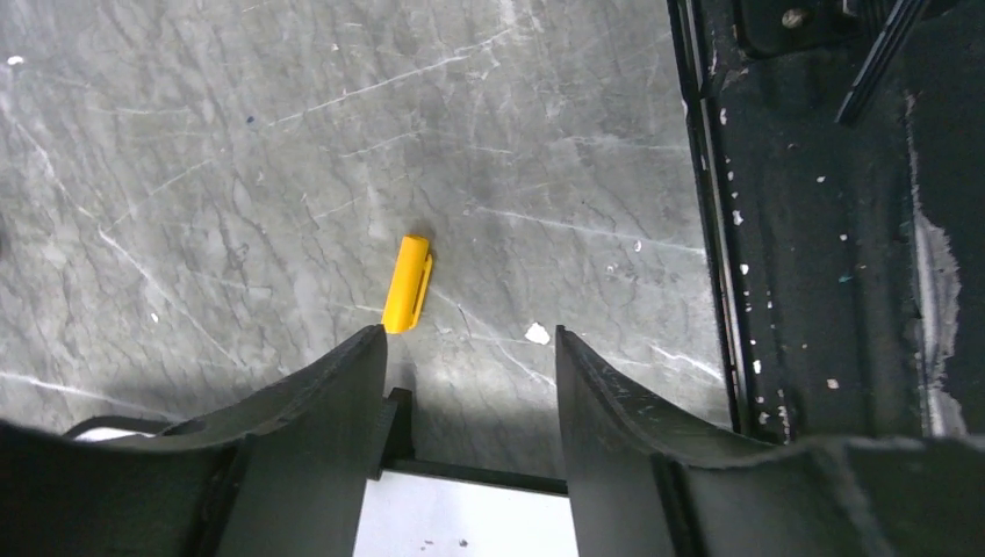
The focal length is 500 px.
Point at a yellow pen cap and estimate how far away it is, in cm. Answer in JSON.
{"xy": [408, 283], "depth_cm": 20.7}
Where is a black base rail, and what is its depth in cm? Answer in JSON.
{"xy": [813, 232], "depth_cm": 18.9}
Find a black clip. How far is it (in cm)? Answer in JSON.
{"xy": [396, 426], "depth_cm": 21.3}
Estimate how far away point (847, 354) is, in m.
0.195
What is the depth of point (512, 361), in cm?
21.7
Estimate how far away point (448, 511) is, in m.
0.189
